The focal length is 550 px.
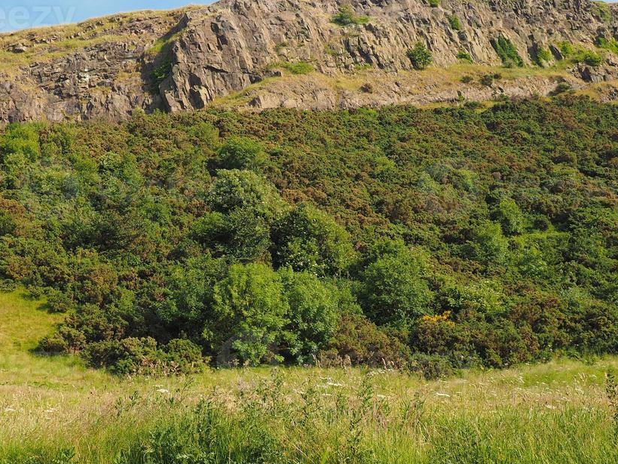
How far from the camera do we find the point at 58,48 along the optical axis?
72269 millimetres

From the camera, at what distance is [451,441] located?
898 centimetres

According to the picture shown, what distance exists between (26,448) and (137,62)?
6840 cm

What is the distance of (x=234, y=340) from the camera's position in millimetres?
24107

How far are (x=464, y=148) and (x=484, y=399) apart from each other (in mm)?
45566

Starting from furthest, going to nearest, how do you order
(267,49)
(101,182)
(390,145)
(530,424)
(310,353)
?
1. (267,49)
2. (390,145)
3. (101,182)
4. (310,353)
5. (530,424)

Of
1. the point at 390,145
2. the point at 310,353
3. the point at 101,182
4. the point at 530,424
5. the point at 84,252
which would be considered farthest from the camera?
the point at 390,145

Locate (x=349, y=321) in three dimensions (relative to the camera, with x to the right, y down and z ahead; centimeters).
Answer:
(185, 426, 2708)

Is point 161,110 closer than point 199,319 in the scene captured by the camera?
No

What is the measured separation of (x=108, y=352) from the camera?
2369 cm

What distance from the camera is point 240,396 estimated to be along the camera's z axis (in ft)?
31.8

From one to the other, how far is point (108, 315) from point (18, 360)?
4.49 metres

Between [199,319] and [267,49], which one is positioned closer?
[199,319]

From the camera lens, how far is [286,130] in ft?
181

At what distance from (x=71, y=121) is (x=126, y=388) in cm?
4964

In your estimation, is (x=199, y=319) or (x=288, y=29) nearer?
(x=199, y=319)

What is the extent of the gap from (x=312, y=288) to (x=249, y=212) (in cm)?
1045

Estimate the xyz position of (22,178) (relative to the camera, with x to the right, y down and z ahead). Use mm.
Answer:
(-22518, -4198, 40475)

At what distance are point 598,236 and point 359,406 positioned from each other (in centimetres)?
3408

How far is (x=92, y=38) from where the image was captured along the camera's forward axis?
2970 inches

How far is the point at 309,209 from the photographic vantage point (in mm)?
35072

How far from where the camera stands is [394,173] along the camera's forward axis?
1893 inches

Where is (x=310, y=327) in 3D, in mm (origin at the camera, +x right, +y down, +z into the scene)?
(-25, 4351, 25438)
